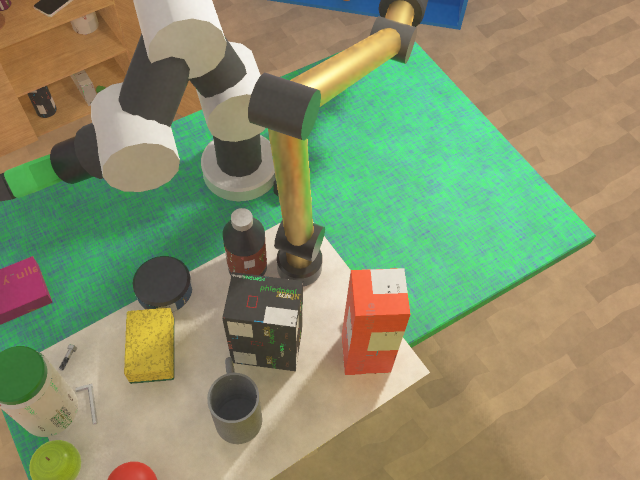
The estimated depth of the mug at [235, 405] from the camera is 97.3cm.
The straight-line distance between the jar at [35, 392] and the box at [264, 320] is 28.6cm.
The mug at [235, 405] and the surface at [412, 37] sit about 57.9cm from each other.
The z-distance from the camera to the surface at [354, 53] is 85.1cm.
Looking at the hex key at [91, 400] and the jar at [35, 392], the one further back is the hex key.
The box at [264, 320] appears at a camera distance of 87.4cm.
The front-to-back separation from the surface at [412, 37] back to the surface at [361, 0] is 156.5cm.
